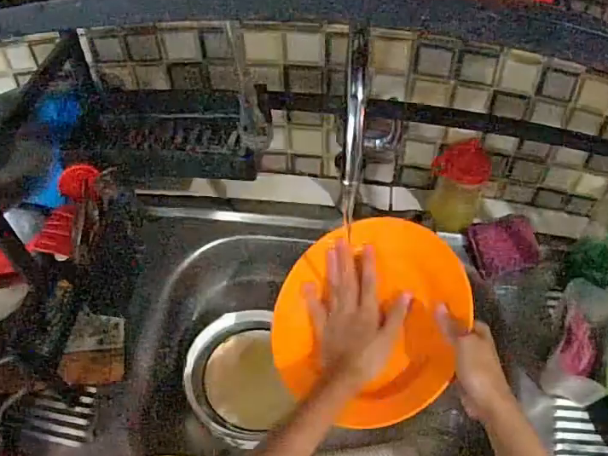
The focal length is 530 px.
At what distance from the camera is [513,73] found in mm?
572

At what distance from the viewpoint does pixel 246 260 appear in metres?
0.80

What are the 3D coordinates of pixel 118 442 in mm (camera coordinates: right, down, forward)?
(-219, 245, 549)

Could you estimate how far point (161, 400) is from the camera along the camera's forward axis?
2.007 feet

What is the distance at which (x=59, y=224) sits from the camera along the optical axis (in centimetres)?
47.0

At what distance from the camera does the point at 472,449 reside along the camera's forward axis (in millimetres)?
588

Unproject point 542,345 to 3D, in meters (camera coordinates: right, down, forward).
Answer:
(0.305, 0.141, 0.608)

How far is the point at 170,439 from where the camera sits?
22.86 inches

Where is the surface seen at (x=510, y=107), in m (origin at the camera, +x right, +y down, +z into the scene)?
(0.253, -0.157, 0.607)

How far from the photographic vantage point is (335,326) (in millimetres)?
542

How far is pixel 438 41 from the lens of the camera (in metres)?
0.56

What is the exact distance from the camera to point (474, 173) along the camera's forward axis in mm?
698
